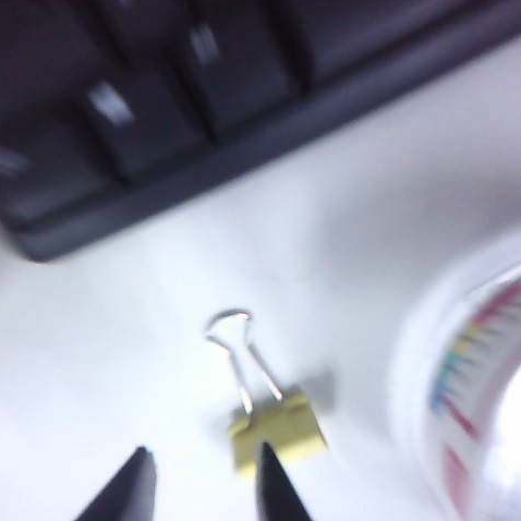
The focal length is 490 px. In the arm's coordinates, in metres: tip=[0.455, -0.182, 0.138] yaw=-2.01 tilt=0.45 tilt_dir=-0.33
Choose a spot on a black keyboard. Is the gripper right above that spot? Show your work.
Black keyboard: pixel (169, 96)
Where the gripper would land: (232, 377)
Error right in the image: about -0.012 m
Error up in the image: about 0.073 m
Image right, in the arm's axes = (cos(yaw), sin(yaw)) = (cos(-2.01), sin(-2.01)) = (-0.425, -0.905)
Image up, in the arm's axes = (-sin(yaw), cos(yaw)) = (0.905, -0.425)
Move = error right * image right + error up * image up = -0.012 * (-0.425, -0.905) + 0.073 * (0.905, -0.425) = (0.071, -0.020) m
Target = tip + move = (0.455, -0.182) + (0.071, -0.020) = (0.526, -0.202) m
Distance to move = sqrt(0.071^2 + (-0.020)^2) = 0.074 m
Lined up (within 0.02 m)? 0.074 >= 0.02, so no
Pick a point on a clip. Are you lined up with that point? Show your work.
Clip: pixel (274, 428)
Where the gripper would land: (232, 377)
Error right in the image: about 0.013 m
Error up in the image: about -0.014 m
Image right, in the arm's axes = (cos(yaw), sin(yaw)) = (cos(-2.01), sin(-2.01)) = (-0.425, -0.905)
Image up, in the arm's axes = (-sin(yaw), cos(yaw)) = (0.905, -0.425)
Move = error right * image right + error up * image up = 0.013 * (-0.425, -0.905) + (-0.014) * (0.905, -0.425) = (-0.018, -0.006) m
Target = tip + move = (0.455, -0.182) + (-0.018, -0.006) = (0.437, -0.188) m
Distance to move = sqrt((-0.018)^2 + (-0.006)^2) = 0.019 m
Lined up (within 0.02 m)? 0.019 < 0.02, so yes
